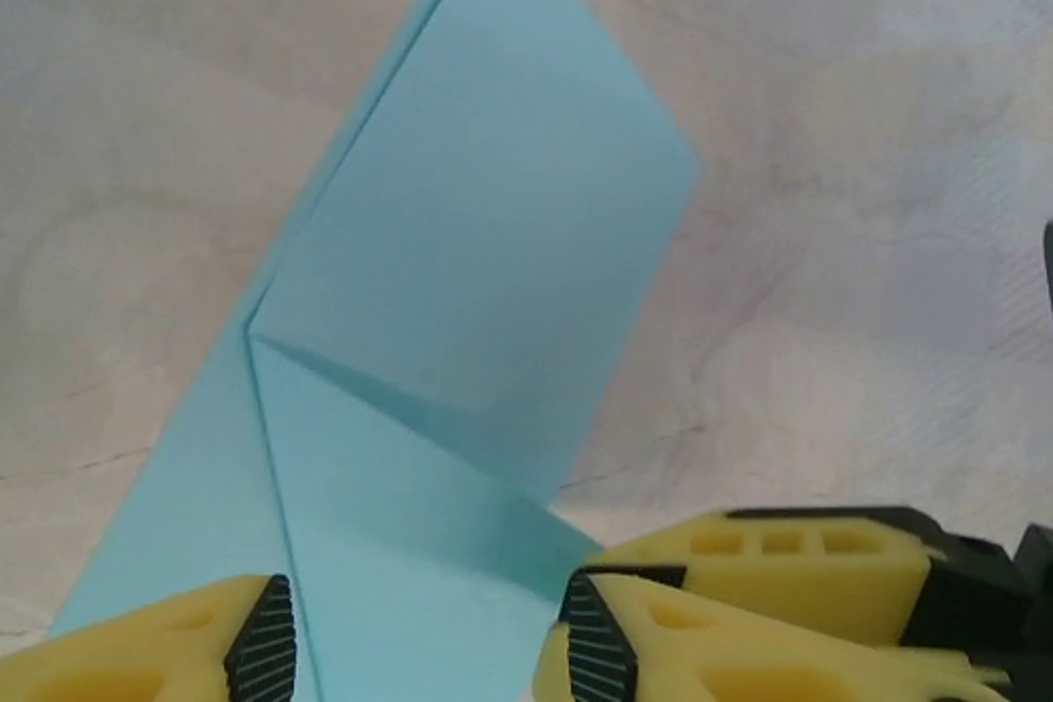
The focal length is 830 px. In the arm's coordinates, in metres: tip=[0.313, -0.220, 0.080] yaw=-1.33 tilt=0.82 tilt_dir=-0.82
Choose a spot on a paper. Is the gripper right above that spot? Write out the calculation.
Paper: at (373, 442)
Where the gripper would land: (176, 492)
Offset right in the image: about 0.041 m
Offset up in the image: about 0.001 m
Image right, in the arm's axes = (cos(yaw), sin(yaw)) = (cos(-1.33), sin(-1.33)) = (0.238, -0.971)
Image up, in the arm's axes = (-sin(yaw), cos(yaw)) = (0.971, 0.238)
Move = offset right * image right + offset up * image up = 0.041 * (0.238, -0.971) + 0.001 * (0.971, 0.238) = (0.011, -0.040) m
Target = tip + move = (0.313, -0.220) + (0.011, -0.040) = (0.324, -0.260) m
Distance to move = sqrt(0.011^2 + (-0.040)^2) = 0.041 m
Lined up (within 0.02 m)? 0.041 >= 0.02, so no
